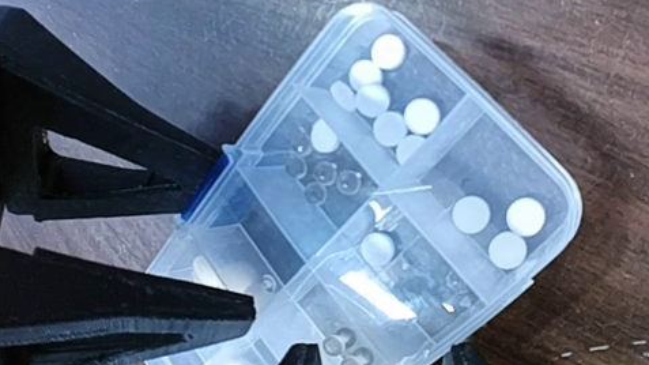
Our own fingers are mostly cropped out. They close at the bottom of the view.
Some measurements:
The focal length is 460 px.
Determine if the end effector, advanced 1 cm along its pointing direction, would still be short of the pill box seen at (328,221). yes
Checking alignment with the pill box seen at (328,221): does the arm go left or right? left
